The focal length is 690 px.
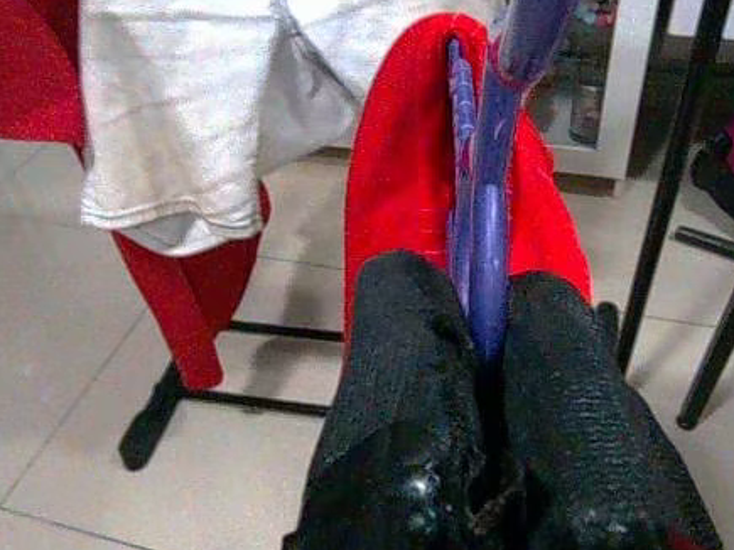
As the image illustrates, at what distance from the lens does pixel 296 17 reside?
57.9 cm

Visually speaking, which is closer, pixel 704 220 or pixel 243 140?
pixel 243 140

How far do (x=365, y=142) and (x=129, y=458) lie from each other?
89.7cm

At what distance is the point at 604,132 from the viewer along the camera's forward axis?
1.135 metres

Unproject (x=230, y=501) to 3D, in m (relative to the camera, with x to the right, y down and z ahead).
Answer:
(-0.177, 0.294, 0.924)

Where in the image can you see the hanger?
[495,117]

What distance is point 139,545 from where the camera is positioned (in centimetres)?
90.6

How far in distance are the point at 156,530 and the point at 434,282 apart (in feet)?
3.076

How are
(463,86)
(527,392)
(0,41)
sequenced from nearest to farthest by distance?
1. (527,392)
2. (463,86)
3. (0,41)

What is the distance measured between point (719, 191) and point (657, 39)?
29.6cm

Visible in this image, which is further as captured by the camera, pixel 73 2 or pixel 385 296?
pixel 73 2

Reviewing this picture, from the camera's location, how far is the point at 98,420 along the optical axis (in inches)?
40.50

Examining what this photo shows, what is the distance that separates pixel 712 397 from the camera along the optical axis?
94.4 cm

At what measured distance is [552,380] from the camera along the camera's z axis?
0.068 meters

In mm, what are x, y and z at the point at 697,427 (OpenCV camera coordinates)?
(453, 210, 920)

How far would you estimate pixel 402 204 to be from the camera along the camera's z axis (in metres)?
0.160

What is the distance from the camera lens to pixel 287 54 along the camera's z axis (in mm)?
606

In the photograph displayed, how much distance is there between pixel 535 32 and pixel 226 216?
0.563 metres
